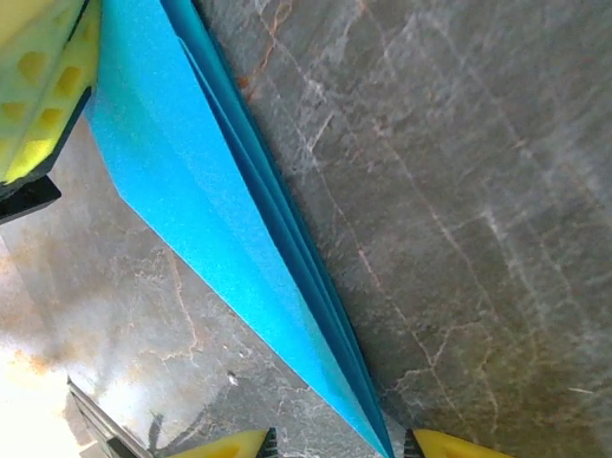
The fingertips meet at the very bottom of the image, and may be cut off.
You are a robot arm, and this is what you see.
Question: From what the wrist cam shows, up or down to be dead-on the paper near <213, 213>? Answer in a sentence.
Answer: For the fingers to point right at the paper near <213, 213>, the wrist-cam view says move up.

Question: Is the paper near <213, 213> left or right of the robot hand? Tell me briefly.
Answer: The paper near <213, 213> lies to the gripper's left.

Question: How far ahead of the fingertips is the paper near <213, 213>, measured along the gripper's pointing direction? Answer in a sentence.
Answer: Along the tool axis, the paper near <213, 213> sits beyond the tool tip by 0.039 m.

